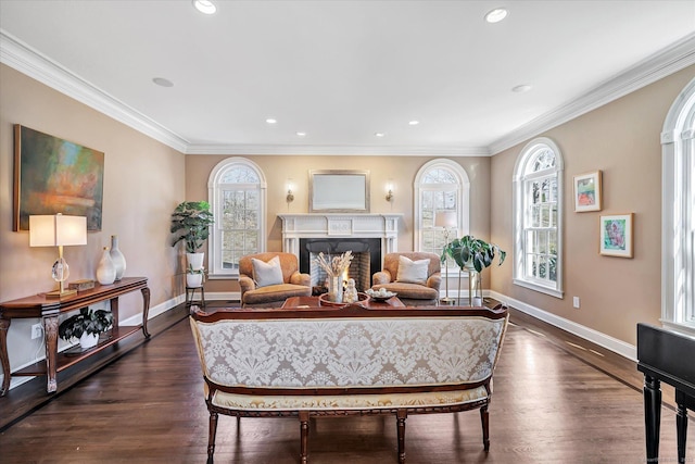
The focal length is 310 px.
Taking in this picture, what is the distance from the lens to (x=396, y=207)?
570cm

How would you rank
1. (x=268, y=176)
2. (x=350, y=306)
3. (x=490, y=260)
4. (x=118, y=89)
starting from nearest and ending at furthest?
(x=350, y=306) < (x=118, y=89) < (x=490, y=260) < (x=268, y=176)

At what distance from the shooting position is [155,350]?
3297mm

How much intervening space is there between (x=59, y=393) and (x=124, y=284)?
110 centimetres

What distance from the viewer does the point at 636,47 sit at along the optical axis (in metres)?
2.54

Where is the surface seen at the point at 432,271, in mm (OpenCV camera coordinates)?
(1319, 605, 4770)

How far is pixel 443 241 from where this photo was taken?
580 centimetres

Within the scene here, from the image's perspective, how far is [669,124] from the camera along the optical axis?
105 inches

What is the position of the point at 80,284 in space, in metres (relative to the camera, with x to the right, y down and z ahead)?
(-2.45, 0.48, 2.83)

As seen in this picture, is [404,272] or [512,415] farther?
[404,272]

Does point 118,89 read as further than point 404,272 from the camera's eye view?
No

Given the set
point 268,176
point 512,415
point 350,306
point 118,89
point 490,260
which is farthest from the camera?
point 268,176

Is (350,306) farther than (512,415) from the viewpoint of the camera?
No

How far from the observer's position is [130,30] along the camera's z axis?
230 centimetres

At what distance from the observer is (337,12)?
2.10 meters

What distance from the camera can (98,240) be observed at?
3510 millimetres

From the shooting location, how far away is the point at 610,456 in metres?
1.74

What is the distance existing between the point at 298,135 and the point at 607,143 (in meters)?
3.96

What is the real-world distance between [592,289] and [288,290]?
3672 mm

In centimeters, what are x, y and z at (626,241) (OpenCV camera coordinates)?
(276, 10, 306)

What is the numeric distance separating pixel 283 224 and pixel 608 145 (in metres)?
4.57

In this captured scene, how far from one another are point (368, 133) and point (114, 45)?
3.21 m

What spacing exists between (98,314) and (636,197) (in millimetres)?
5326
